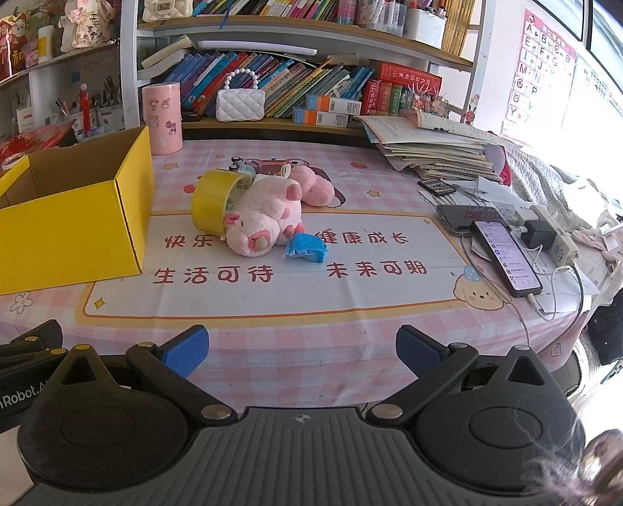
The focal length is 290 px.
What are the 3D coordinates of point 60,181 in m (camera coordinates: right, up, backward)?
(-0.405, 0.129, -0.353)

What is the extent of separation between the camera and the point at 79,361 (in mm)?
66

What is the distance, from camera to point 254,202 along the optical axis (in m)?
0.322

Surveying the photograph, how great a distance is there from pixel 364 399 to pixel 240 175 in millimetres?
296

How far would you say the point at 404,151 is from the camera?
56.7 cm

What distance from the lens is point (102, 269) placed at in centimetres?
27.1

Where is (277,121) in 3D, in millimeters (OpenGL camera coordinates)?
(-59, 361, -707)

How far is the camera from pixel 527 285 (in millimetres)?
333

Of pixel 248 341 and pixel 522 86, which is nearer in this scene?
pixel 248 341

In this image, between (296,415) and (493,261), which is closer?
(296,415)

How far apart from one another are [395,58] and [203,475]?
42.83 inches

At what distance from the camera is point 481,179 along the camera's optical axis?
0.571 metres

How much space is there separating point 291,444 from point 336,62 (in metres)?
0.887

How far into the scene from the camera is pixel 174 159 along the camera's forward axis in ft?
1.832

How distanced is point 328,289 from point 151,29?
0.801 metres

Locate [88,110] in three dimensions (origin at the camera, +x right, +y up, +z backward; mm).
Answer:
(-577, 401, -556)

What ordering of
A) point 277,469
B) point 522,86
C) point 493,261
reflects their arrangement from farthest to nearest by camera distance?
point 522,86
point 493,261
point 277,469

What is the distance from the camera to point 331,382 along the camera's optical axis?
0.275 metres

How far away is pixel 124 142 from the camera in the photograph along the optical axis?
37.0cm

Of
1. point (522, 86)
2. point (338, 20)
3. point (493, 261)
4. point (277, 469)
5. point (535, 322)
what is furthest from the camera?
point (522, 86)

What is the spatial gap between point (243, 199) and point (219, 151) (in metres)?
0.343

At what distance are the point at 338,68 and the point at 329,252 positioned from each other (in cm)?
60.0
